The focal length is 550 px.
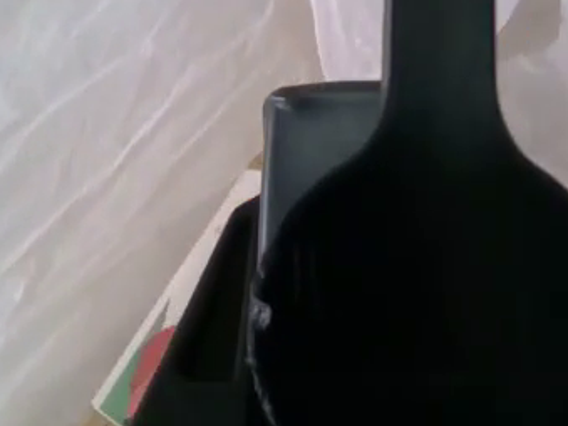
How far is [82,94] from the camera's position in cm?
18.7

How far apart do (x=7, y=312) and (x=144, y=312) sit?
0.162 ft

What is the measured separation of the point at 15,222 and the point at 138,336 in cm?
5.8

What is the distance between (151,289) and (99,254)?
0.077 feet

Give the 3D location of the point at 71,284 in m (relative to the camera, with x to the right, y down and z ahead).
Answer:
(-0.080, 0.027, 0.210)

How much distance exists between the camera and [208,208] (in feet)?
0.718

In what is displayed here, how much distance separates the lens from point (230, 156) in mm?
220

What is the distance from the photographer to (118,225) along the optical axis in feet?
0.693

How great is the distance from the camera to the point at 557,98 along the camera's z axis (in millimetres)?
151

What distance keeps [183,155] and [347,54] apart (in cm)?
7.3

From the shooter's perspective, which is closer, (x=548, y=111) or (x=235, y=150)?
(x=548, y=111)

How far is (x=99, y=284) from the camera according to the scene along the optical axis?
21.4 cm

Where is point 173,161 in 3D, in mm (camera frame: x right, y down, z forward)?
(-42, -19, 213)

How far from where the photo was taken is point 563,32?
5.81 inches

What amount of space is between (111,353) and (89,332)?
0.012m

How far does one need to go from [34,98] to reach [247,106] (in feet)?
0.264

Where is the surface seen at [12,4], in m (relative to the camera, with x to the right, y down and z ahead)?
(-0.080, -0.062, 0.168)

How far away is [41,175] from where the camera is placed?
0.624 feet

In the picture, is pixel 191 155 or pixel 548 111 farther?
pixel 191 155

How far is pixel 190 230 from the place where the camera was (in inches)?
8.55
